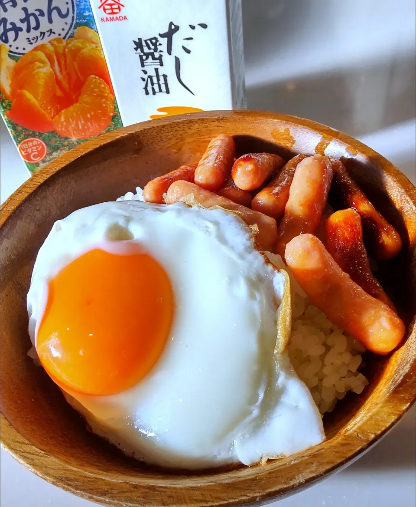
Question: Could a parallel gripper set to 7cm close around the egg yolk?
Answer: yep

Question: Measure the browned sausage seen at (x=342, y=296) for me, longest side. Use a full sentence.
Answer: The actual length of the browned sausage seen at (x=342, y=296) is close to 4.9cm.

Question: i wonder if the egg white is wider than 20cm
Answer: nope

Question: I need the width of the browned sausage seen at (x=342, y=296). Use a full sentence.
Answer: The breadth of the browned sausage seen at (x=342, y=296) is about 1.4cm.

